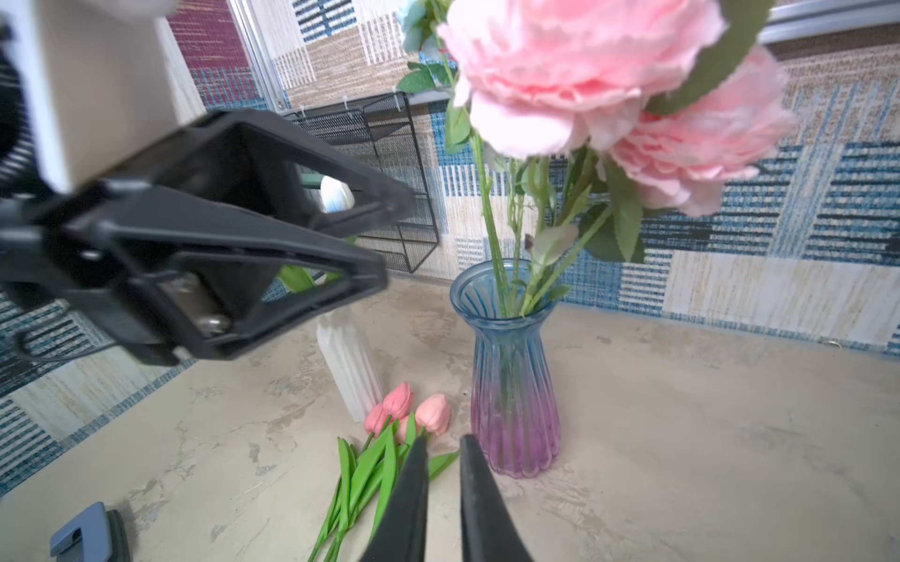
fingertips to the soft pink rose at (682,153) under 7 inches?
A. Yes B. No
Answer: A
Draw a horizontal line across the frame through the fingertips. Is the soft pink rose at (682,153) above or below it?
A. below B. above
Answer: B
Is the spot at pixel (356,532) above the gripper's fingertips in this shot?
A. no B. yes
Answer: A
